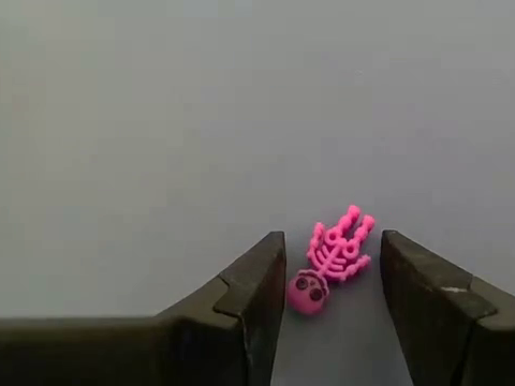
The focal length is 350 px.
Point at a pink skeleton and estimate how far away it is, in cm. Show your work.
Position in the image: (336, 261)
Opposite edges: (311, 313), (358, 207)
Apparent span = √((358 − 311)² + (313 − 207)²) = 116 px
Physical span ≈ 3.5 cm
Distance from the camera = focal length × physical span ÷ apparent span = 350 × 3.5 ÷ 116 = 10.6 cm
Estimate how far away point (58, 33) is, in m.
0.151
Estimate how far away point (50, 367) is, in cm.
3.6
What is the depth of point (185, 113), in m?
0.133
